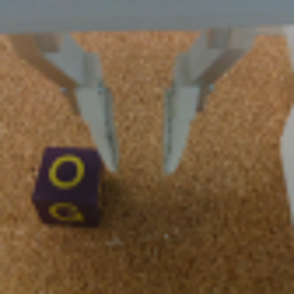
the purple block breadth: 1.3 inches
